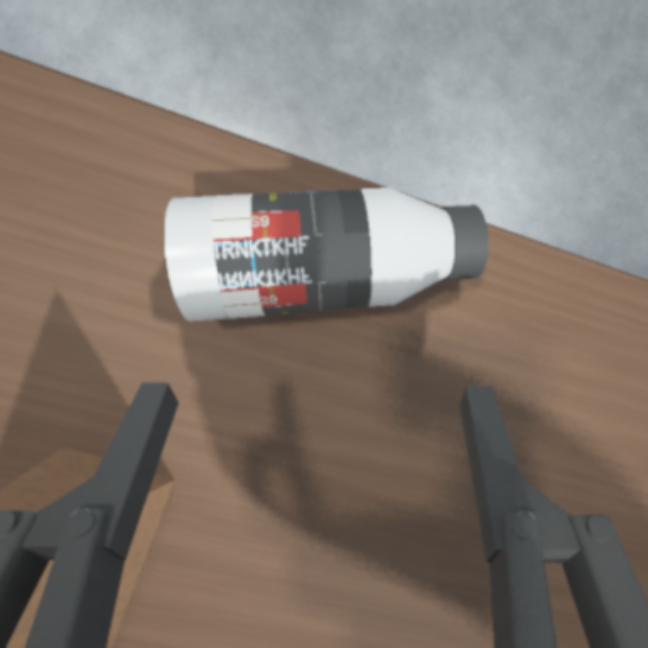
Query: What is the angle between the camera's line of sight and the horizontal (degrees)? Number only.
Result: 84
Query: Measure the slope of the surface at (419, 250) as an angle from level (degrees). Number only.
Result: 25
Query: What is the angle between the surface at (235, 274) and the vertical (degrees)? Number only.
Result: 72
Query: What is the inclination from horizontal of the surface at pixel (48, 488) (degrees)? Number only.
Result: 90
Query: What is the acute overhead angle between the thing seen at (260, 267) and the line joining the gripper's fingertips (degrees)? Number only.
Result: 5
